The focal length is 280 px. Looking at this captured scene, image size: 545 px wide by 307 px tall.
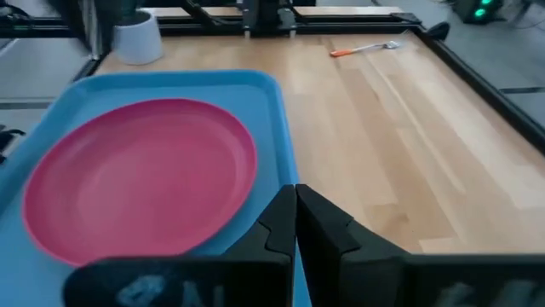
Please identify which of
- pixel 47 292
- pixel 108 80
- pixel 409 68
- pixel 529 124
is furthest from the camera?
pixel 409 68

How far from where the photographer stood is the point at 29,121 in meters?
0.421

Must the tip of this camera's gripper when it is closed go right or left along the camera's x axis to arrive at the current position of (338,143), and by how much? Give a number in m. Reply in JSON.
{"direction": "right", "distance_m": 0.085}

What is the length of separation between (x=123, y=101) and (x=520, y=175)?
0.604 m

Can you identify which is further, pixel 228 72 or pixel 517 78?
pixel 517 78

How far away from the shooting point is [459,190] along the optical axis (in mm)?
348

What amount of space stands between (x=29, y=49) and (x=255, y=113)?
1.757 feet

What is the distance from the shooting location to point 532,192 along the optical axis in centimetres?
34.8

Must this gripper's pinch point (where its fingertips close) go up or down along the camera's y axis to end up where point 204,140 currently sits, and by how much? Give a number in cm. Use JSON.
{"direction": "up", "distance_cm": 3.6}

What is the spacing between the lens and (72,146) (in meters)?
0.347

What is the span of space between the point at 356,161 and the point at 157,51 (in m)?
0.452

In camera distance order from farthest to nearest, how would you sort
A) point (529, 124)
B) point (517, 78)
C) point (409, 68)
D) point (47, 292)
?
point (517, 78)
point (409, 68)
point (529, 124)
point (47, 292)

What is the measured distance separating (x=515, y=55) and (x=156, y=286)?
10.394 ft

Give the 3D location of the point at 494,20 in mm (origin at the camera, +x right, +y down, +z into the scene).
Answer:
(2297, -1377, 2845)

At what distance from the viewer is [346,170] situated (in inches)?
14.52

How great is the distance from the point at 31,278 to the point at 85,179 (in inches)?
4.53

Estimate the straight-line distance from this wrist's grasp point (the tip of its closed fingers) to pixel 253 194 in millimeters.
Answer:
233

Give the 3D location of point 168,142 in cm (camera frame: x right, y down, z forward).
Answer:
(-14.7, -1.4, 38.5)

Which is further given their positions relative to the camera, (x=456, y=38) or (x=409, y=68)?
(x=456, y=38)

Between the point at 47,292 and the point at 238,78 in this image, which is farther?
the point at 238,78

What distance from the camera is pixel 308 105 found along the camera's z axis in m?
0.469

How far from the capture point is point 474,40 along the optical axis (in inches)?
98.99

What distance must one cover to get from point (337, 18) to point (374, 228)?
58.4 cm

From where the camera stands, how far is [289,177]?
1.096ft

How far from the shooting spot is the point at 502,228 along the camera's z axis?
313mm

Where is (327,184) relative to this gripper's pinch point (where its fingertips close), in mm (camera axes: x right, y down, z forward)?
(58, 22, 243)

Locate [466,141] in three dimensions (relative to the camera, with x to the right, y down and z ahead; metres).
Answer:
(0.290, -0.017, 0.412)
